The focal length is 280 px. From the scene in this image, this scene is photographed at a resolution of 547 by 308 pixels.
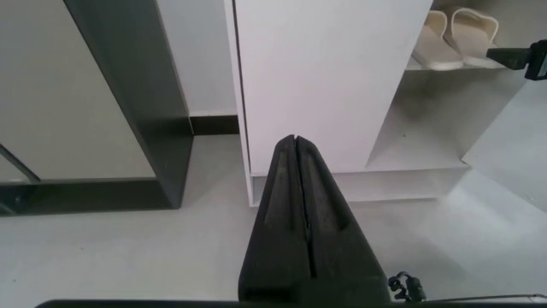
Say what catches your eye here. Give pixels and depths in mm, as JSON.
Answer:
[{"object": "grey floor", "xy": [128, 248], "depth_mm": 572}]

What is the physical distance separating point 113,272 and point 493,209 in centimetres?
82.9

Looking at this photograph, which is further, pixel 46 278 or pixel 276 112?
pixel 46 278

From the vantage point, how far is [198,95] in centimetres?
68.9

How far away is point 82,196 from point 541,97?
0.843 m

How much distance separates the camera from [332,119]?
435 mm

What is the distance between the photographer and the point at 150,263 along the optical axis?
55.3cm

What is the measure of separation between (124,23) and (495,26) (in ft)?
1.906

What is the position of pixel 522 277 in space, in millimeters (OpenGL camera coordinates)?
(493, -233, -537)

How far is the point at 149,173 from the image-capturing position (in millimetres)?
515

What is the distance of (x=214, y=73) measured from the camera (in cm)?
64.3

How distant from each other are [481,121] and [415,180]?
194 mm

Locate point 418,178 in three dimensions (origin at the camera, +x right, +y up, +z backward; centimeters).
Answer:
(34.1, -4.6, -63.9)

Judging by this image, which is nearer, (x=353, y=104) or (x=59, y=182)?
(x=353, y=104)

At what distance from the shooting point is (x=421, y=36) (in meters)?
0.459

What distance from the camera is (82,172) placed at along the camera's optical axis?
1.655 ft

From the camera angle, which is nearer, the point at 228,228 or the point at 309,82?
the point at 309,82

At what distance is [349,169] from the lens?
1.768ft
